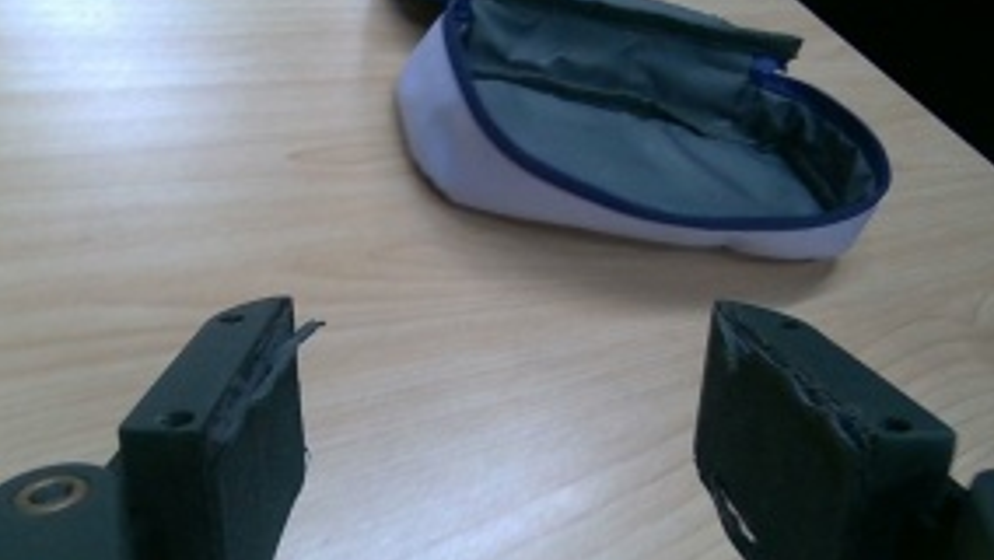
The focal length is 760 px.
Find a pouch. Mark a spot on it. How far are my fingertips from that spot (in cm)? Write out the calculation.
Where the fingertips would meet: at (522, 381), depth ≈ 11.2 cm
Pouch: at (642, 134), depth ≈ 36.6 cm
Ahead = object depth - fingertip depth = 36.6 - 11.2 = 25.4 cm
Right of the fingertips ≈ 8.0 cm
Down from the fingertips ≈ -11.5 cm
Straight-line distance = √(ahead² + right² + down²) = √(25.4² + 8.0² + (-11.5)²) = 29.0 cm
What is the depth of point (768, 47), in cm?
38.8
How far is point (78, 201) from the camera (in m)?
0.243
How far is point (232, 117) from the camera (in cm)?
29.2
